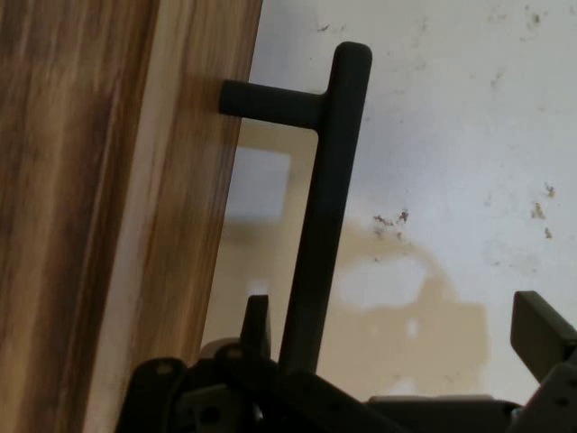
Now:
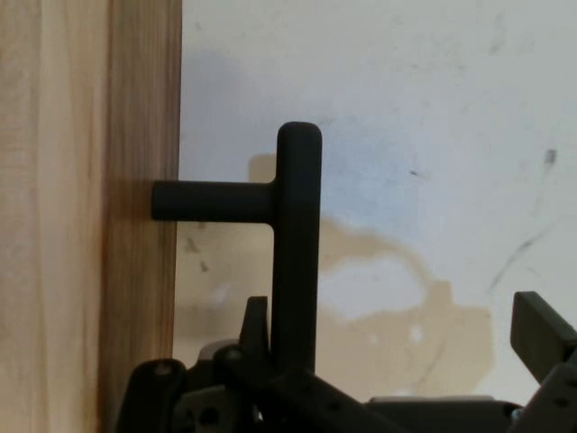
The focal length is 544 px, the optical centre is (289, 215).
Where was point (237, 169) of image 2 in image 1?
out of view
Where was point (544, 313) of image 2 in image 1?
on the gripper
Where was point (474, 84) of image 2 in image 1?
out of view
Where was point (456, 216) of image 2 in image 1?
out of view
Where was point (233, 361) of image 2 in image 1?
on the gripper
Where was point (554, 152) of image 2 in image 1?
out of view
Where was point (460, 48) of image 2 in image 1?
out of view
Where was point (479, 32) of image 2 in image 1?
out of view
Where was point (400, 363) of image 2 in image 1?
out of view
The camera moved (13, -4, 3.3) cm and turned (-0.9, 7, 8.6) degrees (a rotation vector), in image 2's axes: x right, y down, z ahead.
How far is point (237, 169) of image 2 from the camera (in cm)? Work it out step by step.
Same point in image 1: out of view, so can't triangulate
Depth ≈ 24.9 cm
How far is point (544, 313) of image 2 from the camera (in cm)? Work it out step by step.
Same point in image 1: it moves with the camera, so can't triangulate
Depth ≈ 15.5 cm
